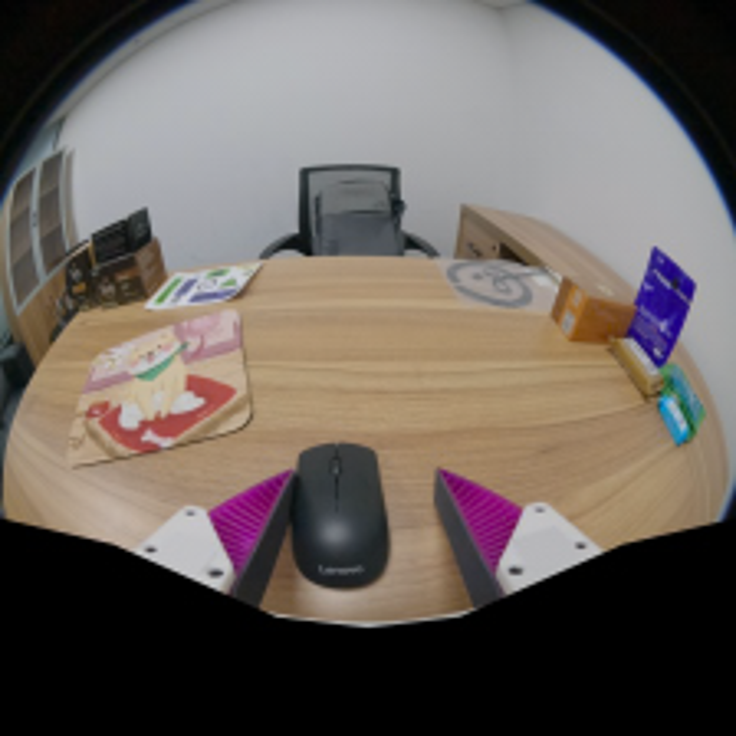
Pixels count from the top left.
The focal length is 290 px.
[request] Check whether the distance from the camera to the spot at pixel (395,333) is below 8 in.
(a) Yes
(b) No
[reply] b
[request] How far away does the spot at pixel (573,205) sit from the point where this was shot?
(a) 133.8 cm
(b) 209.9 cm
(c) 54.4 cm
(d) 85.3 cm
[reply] d
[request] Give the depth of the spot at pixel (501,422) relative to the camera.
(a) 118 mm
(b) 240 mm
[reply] b
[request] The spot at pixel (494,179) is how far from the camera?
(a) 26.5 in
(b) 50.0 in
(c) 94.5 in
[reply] b
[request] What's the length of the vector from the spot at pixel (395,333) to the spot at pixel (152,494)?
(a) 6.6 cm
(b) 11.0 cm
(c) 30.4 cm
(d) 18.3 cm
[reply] c
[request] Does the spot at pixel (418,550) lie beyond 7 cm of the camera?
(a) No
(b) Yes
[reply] b
